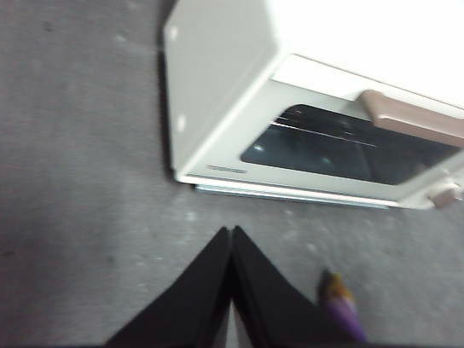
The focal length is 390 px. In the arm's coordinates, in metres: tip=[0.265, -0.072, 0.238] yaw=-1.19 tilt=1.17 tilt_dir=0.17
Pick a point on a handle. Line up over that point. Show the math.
Handle: at (391, 113)
Where the gripper would land: below the image
Error right in the image ≈ 0.132 m
Error up in the image ≈ 0.141 m
Image right, in the arm's axes = (cos(yaw), sin(yaw)) = (cos(-1.19), sin(-1.19)) = (0.372, -0.928)
Image up, in the arm's axes = (-sin(yaw), cos(yaw)) = (0.928, 0.372)
Move = error right * image right + error up * image up = 0.132 * (0.372, -0.928) + 0.141 * (0.928, 0.372) = (0.180, -0.070) m
New position = tip + move = (0.265, -0.072) + (0.180, -0.070) = (0.445, -0.142) m
Distance to move = sqrt(0.180^2 + (-0.070)^2) = 0.193 m
Already lined up (within 0.02 m)? 0.193 >= 0.02, so no
